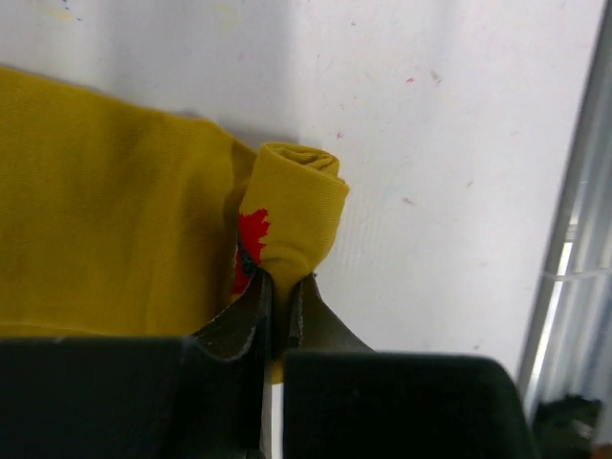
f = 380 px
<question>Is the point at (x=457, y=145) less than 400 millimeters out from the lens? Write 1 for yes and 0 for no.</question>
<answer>1</answer>
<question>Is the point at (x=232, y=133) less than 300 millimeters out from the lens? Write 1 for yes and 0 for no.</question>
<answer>1</answer>
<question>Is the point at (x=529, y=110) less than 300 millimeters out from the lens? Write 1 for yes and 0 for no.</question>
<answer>1</answer>
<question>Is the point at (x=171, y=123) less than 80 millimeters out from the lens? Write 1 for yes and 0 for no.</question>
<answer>0</answer>
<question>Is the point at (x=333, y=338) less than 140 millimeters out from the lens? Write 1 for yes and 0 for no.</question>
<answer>1</answer>
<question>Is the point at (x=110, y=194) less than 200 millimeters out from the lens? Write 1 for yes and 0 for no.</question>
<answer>1</answer>
